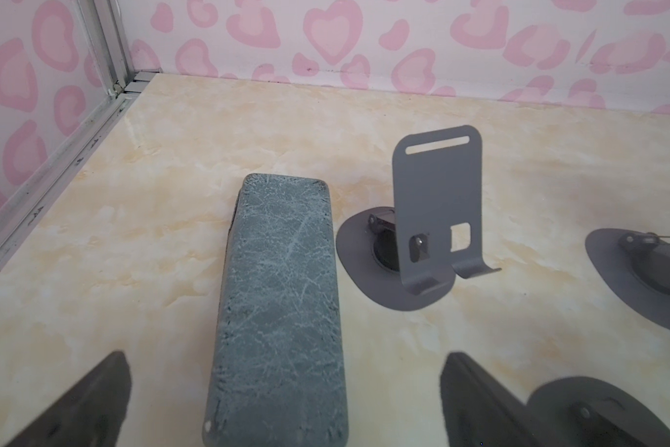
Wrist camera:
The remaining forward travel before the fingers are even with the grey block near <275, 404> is 2.9 cm.
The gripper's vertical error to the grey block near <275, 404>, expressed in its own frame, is 6.4 cm down.
